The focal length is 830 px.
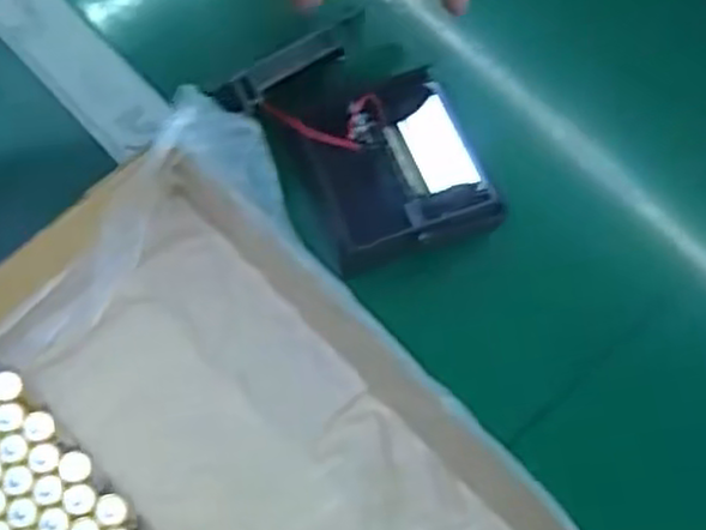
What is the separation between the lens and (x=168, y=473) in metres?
0.387

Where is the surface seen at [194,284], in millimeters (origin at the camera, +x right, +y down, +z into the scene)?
(-83, 11, 423)

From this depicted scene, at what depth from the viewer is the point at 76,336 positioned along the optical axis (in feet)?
1.334

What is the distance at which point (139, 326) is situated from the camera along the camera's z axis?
0.412 meters

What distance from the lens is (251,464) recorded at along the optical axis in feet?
1.284

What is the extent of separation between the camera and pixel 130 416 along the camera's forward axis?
396 millimetres

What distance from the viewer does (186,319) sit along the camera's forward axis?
416 mm

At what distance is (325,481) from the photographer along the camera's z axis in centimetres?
39.2

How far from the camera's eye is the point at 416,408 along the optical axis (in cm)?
38.0

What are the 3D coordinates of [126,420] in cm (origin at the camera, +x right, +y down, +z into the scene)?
(-11.3, 7.8, 39.5)

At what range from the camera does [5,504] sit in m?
0.330

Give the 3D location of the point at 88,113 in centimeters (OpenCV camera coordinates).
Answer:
(-15.1, -8.4, 46.8)
